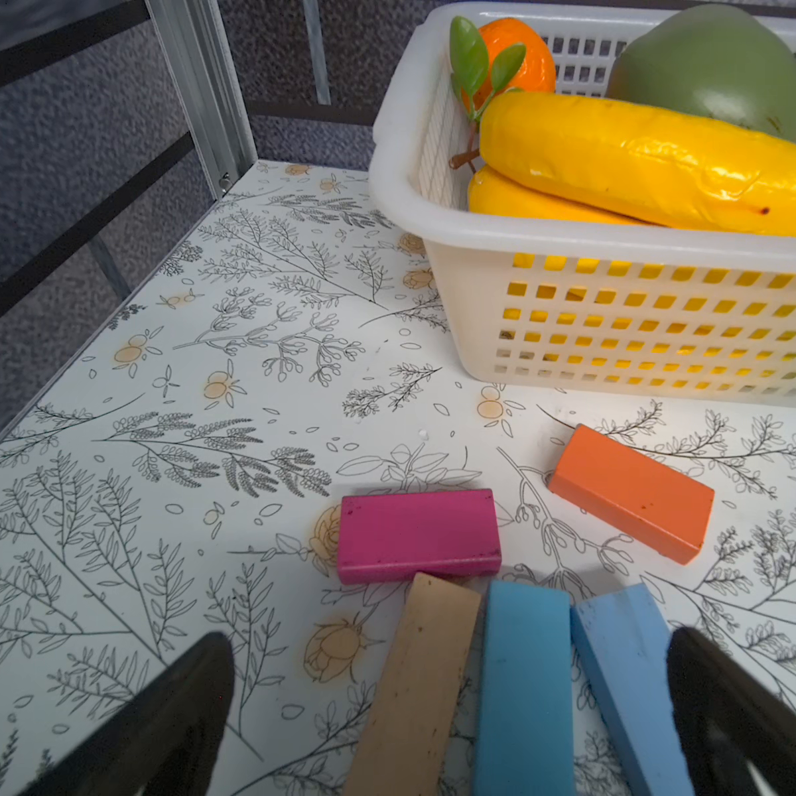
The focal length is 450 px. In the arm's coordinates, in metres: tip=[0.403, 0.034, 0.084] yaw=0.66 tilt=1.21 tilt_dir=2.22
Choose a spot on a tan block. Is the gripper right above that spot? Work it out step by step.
Tan block: pixel (422, 683)
Going straight down, the gripper lands at: (440, 703)
Error right in the picture ≈ -0.005 m
Error up in the picture ≈ 0.005 m
Picture right, in the arm's axes = (cos(yaw), sin(yaw)) = (cos(0.66), sin(0.66)) = (0.790, 0.613)
Picture up, in the arm's axes = (-sin(yaw), cos(yaw)) = (-0.613, 0.790)
Move = error right × picture right + error up × picture up = -0.005 × (0.790, 0.613) + 0.005 × (-0.613, 0.790) = (-0.007, 0.001) m
New position = tip + move = (0.403, 0.034) + (-0.007, 0.001) = (0.396, 0.035) m
Distance to move = √((-0.007)² + 0.001²) = 0.007 m
Lined up (within 0.02 m)? 0.007 < 0.02, so yes
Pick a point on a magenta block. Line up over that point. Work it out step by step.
Magenta block: pixel (415, 534)
Going straight down, the gripper lands at: (440, 703)
Error right in the picture ≈ -0.009 m
Error up in the picture ≈ 0.050 m
Picture right, in the arm's axes = (cos(yaw), sin(yaw)) = (cos(0.66), sin(0.66)) = (0.790, 0.613)
Picture up, in the arm's axes = (-sin(yaw), cos(yaw)) = (-0.613, 0.790)
Move = error right × picture right + error up × picture up = -0.009 × (0.790, 0.613) + 0.050 × (-0.613, 0.790) = (-0.038, 0.034) m
New position = tip + move = (0.403, 0.034) + (-0.038, 0.034) = (0.365, 0.068) m
Distance to move = √((-0.038)² + 0.034²) = 0.051 m
Already lined up (within 0.02 m)? 0.051 ≥ 0.02, so no
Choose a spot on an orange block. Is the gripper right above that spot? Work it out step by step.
Orange block: pixel (633, 493)
Going straight down, the gripper lands at: (440, 703)
Error right in the picture ≈ 0.077 m
Error up in the picture ≈ 0.067 m
Picture right, in the arm's axes = (cos(yaw), sin(yaw)) = (cos(0.66), sin(0.66)) = (0.790, 0.613)
Picture up, in the arm's axes = (-sin(yaw), cos(yaw)) = (-0.613, 0.790)
Move = error right × picture right + error up × picture up = 0.077 × (0.790, 0.613) + 0.067 × (-0.613, 0.790) = (0.020, 0.100) m
New position = tip + move = (0.403, 0.034) + (0.020, 0.100) = (0.423, 0.134) m
Distance to move = √(0.020² + 0.100²) = 0.102 m
Lined up (within 0.02 m)? 0.102 ≥ 0.02, so no
